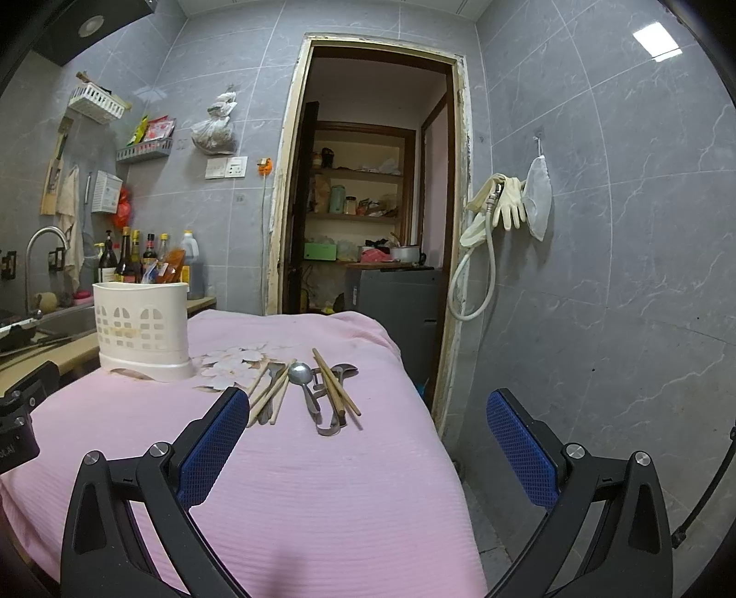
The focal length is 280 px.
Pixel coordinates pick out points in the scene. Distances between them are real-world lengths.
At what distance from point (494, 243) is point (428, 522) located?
1058 mm

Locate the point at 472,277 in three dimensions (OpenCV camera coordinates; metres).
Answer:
(0.426, -0.120, 1.072)

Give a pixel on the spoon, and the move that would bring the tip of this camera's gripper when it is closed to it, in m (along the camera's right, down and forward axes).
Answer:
(300, 373), offset (-0.090, 0.055, 0.247)

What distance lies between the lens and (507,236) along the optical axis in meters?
0.927

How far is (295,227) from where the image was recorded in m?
1.813

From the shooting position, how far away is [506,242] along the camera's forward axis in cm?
93.1

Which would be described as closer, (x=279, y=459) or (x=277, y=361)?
(x=279, y=459)

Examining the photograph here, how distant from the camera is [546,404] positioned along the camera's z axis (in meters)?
0.660

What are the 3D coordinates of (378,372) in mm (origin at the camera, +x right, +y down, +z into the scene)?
(20, 97, 410)

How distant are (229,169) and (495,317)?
1170 millimetres

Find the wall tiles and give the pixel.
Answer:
(621,230)

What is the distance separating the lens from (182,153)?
86.3 centimetres

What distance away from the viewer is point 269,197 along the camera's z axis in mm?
954

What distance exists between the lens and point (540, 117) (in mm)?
635

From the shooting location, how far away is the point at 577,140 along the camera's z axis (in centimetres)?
50.3

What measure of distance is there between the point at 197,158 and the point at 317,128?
1.494 metres

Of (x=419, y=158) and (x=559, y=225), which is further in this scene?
(x=419, y=158)

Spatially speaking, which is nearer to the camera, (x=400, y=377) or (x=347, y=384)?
(x=347, y=384)

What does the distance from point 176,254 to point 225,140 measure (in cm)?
45.8

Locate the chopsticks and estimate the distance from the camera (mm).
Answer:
(336, 387), 329 mm
